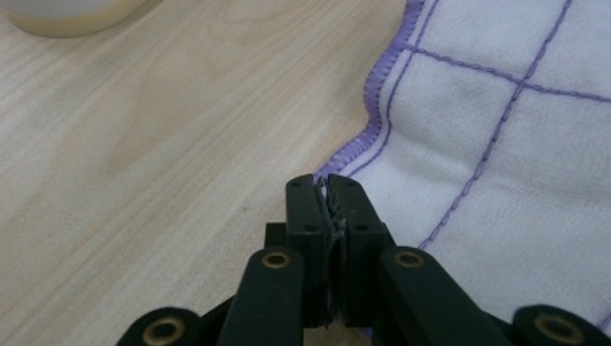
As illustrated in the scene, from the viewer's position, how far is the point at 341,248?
80 millimetres

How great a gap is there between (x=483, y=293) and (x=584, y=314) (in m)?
0.026

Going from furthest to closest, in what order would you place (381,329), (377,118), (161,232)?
1. (377,118)
2. (161,232)
3. (381,329)

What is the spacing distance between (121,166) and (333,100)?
0.083 m

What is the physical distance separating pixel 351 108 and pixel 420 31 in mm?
37

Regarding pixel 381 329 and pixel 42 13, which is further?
pixel 42 13

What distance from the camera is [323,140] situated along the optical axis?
0.132m

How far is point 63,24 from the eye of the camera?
0.143 metres

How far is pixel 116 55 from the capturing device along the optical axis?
0.145 meters

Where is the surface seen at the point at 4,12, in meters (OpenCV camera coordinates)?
(-0.129, -0.069, 0.144)

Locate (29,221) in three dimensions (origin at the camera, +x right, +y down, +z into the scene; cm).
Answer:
(-9.0, 1.6, 10.9)

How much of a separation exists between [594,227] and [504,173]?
0.132ft

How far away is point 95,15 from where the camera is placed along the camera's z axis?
0.145m

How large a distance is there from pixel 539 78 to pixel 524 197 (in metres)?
0.046

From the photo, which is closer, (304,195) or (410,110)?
(304,195)

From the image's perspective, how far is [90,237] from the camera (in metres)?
0.108

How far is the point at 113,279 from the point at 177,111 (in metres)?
0.064

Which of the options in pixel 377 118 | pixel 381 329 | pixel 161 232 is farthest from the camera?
pixel 377 118

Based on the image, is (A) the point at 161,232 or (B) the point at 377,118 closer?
(A) the point at 161,232

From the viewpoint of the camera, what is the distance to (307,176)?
12.0cm

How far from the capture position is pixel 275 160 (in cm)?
12.6

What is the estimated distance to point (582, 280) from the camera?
0.306ft

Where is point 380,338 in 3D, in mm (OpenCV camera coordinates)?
(16, 35, 73)
